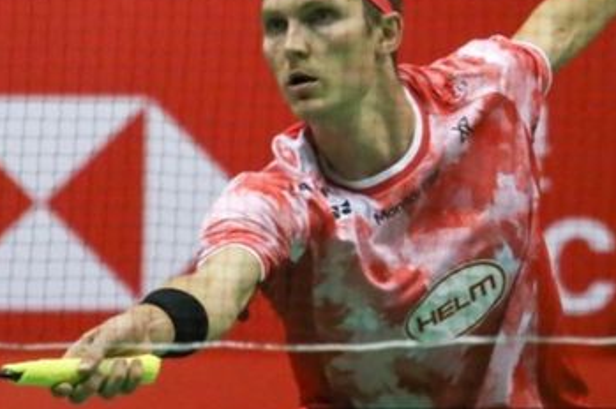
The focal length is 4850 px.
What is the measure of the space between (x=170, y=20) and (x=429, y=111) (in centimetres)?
532

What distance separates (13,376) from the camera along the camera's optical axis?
9561mm

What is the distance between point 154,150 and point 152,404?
2198mm

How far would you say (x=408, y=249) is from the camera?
11128 mm

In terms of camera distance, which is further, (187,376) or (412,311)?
(187,376)

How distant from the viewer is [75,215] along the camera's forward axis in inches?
650

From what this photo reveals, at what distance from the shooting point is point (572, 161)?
1669 centimetres

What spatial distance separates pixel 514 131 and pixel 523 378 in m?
0.59

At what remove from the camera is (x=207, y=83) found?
16.7m

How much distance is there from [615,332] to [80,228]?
185cm

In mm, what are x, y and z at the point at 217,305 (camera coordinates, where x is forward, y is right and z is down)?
(9708, -180, 203)

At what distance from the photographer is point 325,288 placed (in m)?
11.2

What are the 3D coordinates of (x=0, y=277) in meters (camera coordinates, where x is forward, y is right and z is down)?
(16.36, -1.04, 0.25)

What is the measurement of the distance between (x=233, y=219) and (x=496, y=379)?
4.29ft

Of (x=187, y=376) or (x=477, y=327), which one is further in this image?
(x=187, y=376)

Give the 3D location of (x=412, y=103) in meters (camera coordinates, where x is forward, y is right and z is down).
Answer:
(11.42, 0.25, -0.24)

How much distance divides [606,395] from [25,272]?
253 cm

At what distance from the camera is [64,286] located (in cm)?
1636

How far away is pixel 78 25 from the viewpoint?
16590 millimetres

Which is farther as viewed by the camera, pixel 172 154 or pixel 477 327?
pixel 172 154

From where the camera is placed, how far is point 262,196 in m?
10.6
